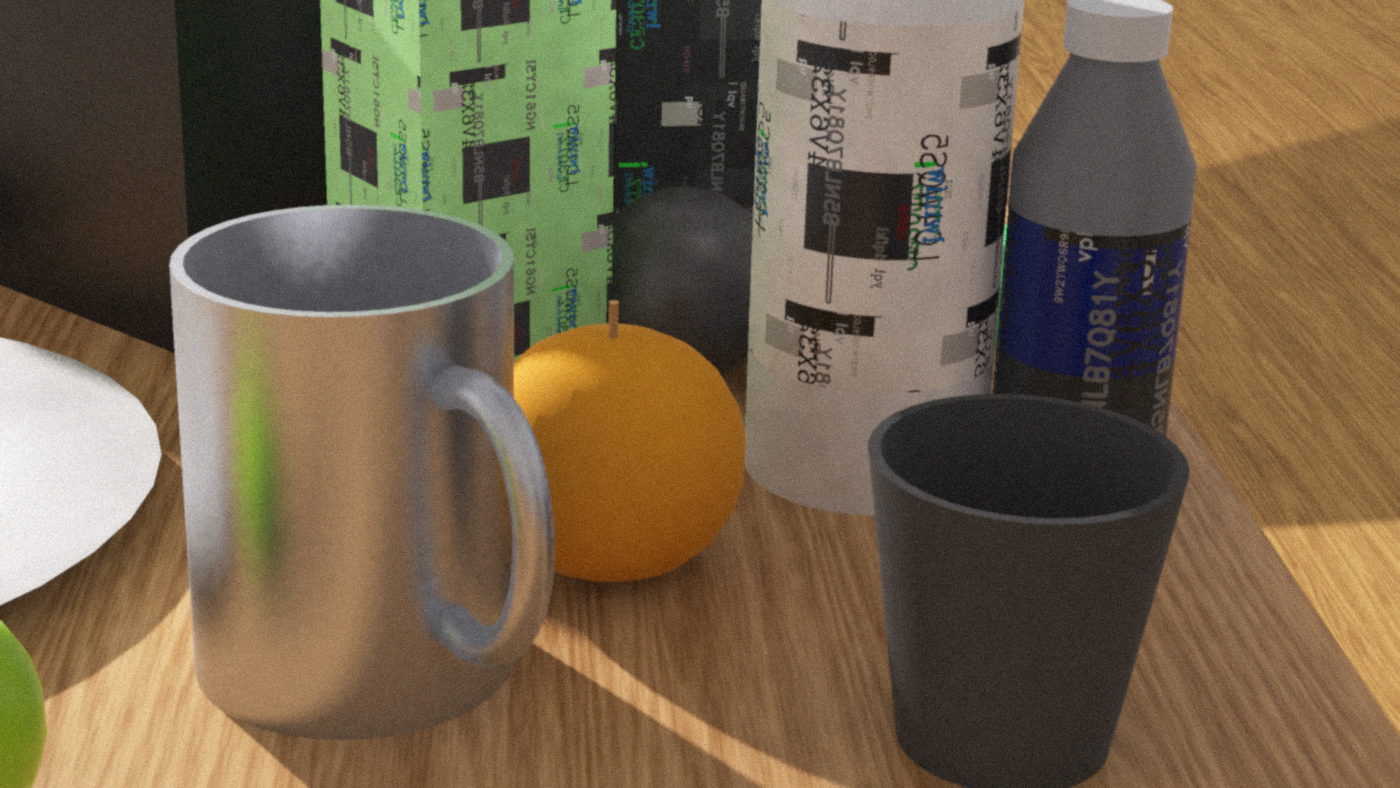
[request] Depth to the mug at (355,469), please. (Unit: meters) Answer in a sentence.
[reply] Relative to the camera, the mug at (355,469) sits at a depth of 0.542 m.
[request] Depth-wise, how much farther is the point at (726,632) than the cup at (1016,592), in meters? Answer in a sentence.
[reply] The depth of the point at (726,632) exceeds that of the cup at (1016,592) by 0.101 m.
[request] camera to the bottle at (1099,222) distance pls
(Unit: meters) Answer in a sentence.
[reply] In camera coordinates, the bottle at (1099,222) has a depth of 0.663 m.
[request] What depth does the camera see the ball at (686,270) at, in meters? Answer in a sentence.
[reply] The distance from the camera to the ball at (686,270) is 0.749 m.
[request] Quick one: depth of the point at (782,513), in meters? Answer in a sentence.
[reply] Along the camera's viewing axis, the point at (782,513) is 0.696 m out.
[request] Estimate depth: the point at (587,318). (Unit: meters) Answer in a sentence.
[reply] Looking through the camera, the point at (587,318) is about 0.751 m away.
[request] Between the ball at (686,270) and the cup at (1016,592), what's the distance, in meters? Answer in a sentence.
[reply] The estimated distance from the cup at (1016,592) to the ball at (686,270) is 0.252 m.
